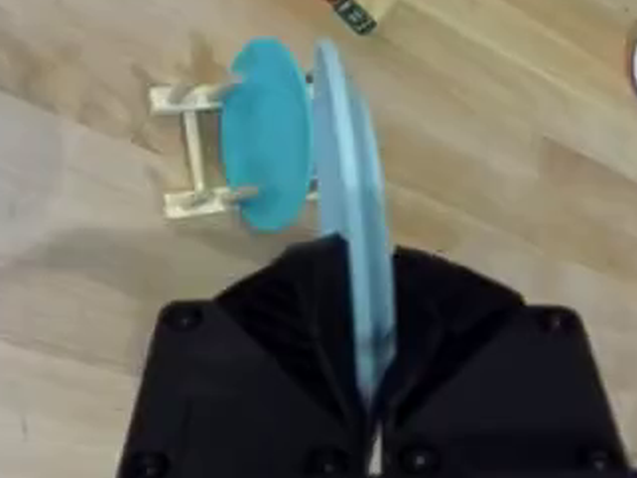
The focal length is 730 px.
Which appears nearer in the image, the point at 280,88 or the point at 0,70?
the point at 280,88

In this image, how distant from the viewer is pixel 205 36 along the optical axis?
486 millimetres

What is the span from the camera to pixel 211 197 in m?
0.47

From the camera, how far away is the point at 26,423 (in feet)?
1.45

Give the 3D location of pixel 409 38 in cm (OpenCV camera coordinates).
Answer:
(7.0, -15.4, 54.8)

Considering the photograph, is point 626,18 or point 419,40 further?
point 626,18

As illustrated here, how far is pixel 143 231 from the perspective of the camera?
1.537 feet

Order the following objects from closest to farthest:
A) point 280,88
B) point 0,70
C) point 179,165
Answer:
point 280,88 < point 0,70 < point 179,165

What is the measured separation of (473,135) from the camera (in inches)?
22.39

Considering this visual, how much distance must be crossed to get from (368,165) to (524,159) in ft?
1.47

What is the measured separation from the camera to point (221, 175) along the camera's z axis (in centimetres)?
48.5

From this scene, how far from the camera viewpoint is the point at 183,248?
18.83 inches

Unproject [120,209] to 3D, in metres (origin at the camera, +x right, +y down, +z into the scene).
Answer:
(-0.124, -0.019, 0.464)

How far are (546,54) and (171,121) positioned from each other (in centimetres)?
32.4

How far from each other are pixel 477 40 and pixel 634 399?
34.1 cm

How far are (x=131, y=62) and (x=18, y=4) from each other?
72 millimetres

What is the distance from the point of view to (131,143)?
467 mm

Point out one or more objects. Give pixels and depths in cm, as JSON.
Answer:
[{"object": "light blue plate", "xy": [354, 201], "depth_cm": 16.9}, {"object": "dish rack", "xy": [195, 151], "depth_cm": 47.2}, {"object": "darker teal plate", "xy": [264, 137], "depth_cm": 43.0}]
